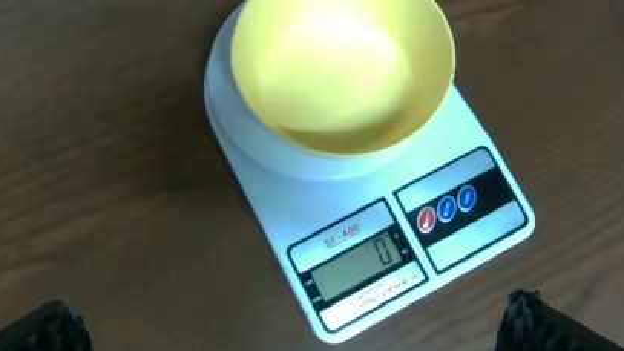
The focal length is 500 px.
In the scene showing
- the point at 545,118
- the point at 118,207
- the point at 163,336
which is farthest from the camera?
the point at 545,118

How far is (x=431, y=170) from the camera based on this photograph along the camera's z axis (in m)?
0.309

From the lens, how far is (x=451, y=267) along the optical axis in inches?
11.78

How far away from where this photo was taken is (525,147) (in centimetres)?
33.7

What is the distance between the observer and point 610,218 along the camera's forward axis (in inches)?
12.82

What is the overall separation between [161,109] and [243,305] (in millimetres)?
143

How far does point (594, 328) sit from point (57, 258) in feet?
1.086

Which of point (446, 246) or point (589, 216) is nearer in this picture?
point (446, 246)

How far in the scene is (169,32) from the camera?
1.166 feet

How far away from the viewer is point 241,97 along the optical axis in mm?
249

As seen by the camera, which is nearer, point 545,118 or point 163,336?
point 163,336

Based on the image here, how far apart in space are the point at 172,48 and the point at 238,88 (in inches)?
5.07

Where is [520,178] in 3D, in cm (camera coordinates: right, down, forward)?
(13.6, 0.2, 33.2)

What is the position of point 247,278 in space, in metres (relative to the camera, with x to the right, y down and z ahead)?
(-0.040, 0.063, 0.309)

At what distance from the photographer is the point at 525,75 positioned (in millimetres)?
353

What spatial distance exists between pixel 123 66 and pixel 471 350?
0.294 metres

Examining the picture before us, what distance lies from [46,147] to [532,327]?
326 mm

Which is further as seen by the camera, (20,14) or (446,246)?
(20,14)

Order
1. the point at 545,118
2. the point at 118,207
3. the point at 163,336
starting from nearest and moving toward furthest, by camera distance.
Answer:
the point at 163,336, the point at 118,207, the point at 545,118

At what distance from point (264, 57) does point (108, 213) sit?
0.465ft

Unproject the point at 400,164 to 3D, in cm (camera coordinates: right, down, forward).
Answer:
(5.4, -0.7, 30.9)

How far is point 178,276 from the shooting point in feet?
1.009

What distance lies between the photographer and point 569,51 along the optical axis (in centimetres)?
35.9
